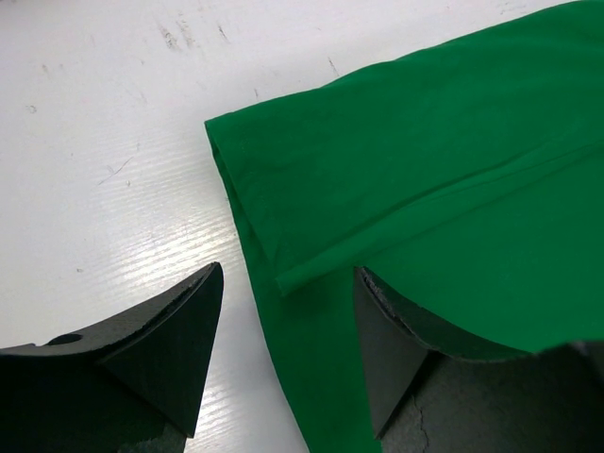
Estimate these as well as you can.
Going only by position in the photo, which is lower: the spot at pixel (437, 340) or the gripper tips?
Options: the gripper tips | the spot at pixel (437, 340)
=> the spot at pixel (437, 340)
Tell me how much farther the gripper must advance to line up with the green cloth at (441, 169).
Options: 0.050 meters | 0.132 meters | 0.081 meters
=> 0.132 meters
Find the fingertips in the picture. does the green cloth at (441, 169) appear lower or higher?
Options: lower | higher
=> higher
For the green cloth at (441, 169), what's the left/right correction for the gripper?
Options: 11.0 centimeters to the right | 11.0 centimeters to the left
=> 11.0 centimeters to the right
